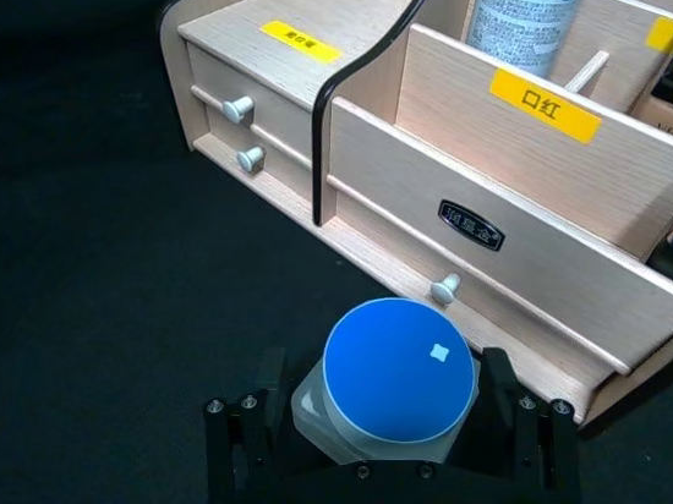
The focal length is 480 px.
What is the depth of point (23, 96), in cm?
33.9
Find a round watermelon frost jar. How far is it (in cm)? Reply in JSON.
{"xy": [400, 371], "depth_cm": 16.9}
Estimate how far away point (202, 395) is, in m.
0.210
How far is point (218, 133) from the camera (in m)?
0.307
